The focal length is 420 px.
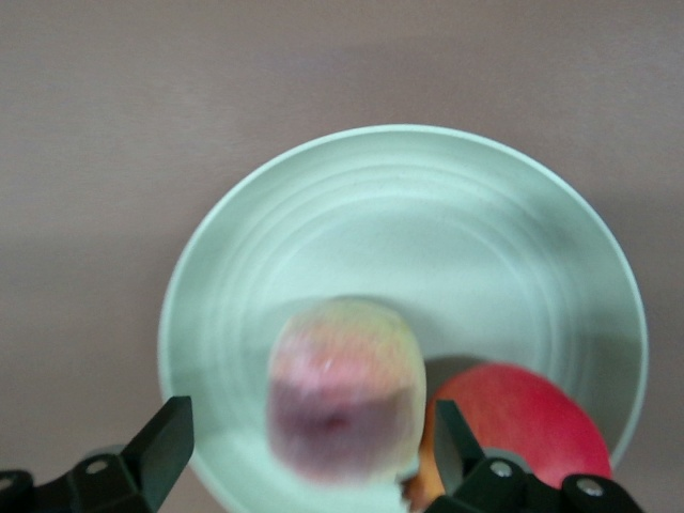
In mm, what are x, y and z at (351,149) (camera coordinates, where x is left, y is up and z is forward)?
(-3, 50, 188)

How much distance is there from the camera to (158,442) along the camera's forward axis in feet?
0.400

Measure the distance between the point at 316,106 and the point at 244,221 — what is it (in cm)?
6.7

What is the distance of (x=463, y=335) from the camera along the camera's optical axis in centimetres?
21.3

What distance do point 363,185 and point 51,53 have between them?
0.170 meters

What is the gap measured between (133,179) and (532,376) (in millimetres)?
216

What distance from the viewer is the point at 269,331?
21.7 cm

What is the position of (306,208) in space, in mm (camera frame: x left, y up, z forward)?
(19, 24, 203)

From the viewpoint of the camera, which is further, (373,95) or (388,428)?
(373,95)

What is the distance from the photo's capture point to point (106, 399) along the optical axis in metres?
0.238

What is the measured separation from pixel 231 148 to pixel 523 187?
0.142 m

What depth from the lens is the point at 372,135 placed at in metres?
0.183

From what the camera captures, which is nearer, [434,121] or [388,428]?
[388,428]

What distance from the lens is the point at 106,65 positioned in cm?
20.5

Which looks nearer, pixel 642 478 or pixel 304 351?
pixel 304 351

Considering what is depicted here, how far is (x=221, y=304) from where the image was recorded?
211 mm

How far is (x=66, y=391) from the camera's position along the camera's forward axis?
23.8cm

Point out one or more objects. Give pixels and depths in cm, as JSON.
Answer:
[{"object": "red fruit", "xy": [514, 418], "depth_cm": 16.3}]
